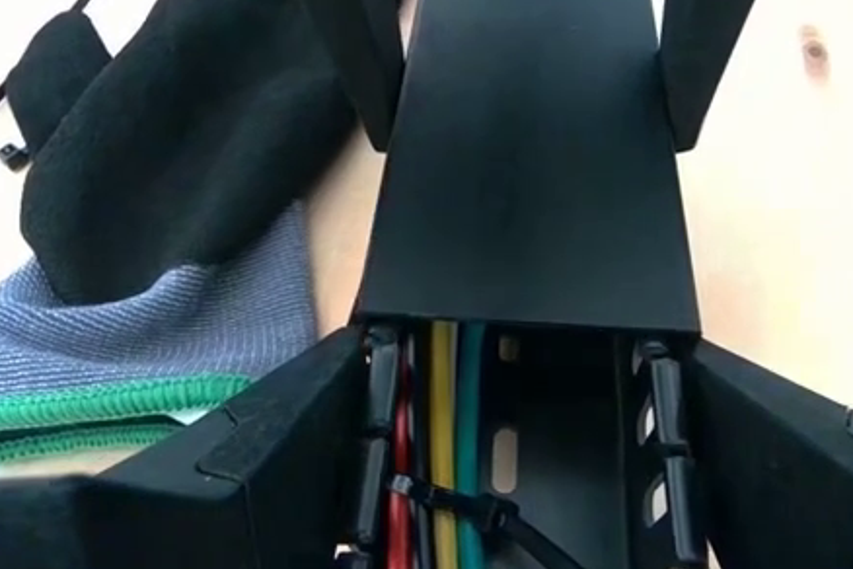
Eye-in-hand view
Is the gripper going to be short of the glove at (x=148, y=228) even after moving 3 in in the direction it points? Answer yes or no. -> No.
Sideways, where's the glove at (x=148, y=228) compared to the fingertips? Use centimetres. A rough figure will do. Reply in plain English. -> The left-right offset of the glove at (x=148, y=228) with respect to the end effector is 9 cm to the left.
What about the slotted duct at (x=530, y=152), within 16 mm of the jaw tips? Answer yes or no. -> No.
